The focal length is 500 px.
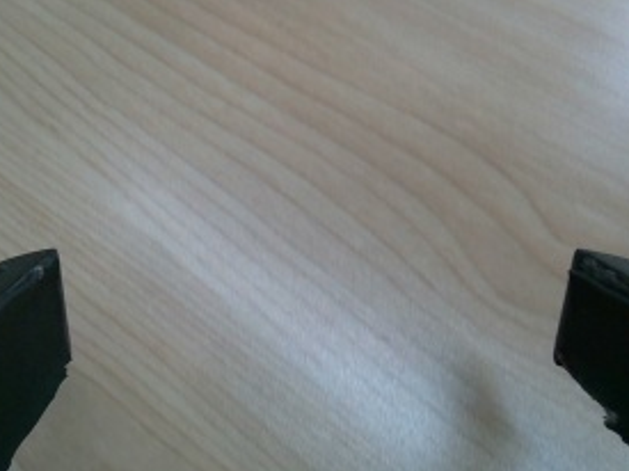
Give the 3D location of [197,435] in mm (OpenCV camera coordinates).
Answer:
(-27, 46, 111)

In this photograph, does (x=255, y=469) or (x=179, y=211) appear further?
(x=179, y=211)

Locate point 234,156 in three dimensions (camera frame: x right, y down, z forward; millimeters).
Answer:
(-25, -24, 151)

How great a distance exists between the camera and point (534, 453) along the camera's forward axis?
0.113 m

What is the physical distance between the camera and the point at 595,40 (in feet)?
0.592

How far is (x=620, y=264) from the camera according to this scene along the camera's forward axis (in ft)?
0.283

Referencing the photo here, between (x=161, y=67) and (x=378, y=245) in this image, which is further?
(x=161, y=67)

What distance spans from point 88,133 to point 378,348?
112mm

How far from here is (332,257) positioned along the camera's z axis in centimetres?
13.5

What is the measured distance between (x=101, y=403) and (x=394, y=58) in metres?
0.141

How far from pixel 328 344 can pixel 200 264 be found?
0.040 metres

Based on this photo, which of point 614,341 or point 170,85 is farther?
point 170,85

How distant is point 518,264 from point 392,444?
0.058 metres

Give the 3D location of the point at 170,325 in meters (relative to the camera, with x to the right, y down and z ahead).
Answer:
(-0.037, 0.023, 0.123)

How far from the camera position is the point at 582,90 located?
16.8cm

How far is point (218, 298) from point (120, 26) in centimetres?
11.9

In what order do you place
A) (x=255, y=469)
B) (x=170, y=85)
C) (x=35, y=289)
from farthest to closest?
(x=170, y=85), (x=255, y=469), (x=35, y=289)

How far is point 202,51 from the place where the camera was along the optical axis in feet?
0.571

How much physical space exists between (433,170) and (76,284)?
0.106m

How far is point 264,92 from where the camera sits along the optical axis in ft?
0.539

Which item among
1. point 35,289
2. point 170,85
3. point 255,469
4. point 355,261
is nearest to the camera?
point 35,289

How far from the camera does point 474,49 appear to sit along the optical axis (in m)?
0.177

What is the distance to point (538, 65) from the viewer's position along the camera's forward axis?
17.4cm
